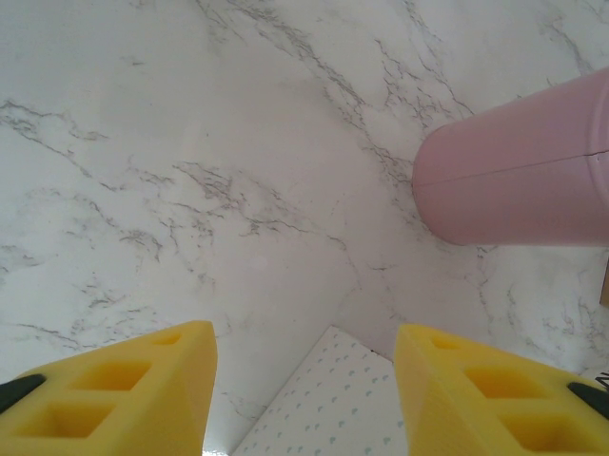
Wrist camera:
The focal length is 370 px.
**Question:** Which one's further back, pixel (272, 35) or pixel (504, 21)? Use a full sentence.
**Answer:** Between pixel (272, 35) and pixel (504, 21), the one lying at greater depth is pixel (504, 21).

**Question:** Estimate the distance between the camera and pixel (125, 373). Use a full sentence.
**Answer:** The distance from the camera to pixel (125, 373) comes out to 7 cm.

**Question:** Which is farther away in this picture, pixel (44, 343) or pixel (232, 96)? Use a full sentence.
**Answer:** Given pixel (44, 343) and pixel (232, 96), the farther one from the lens is pixel (232, 96).

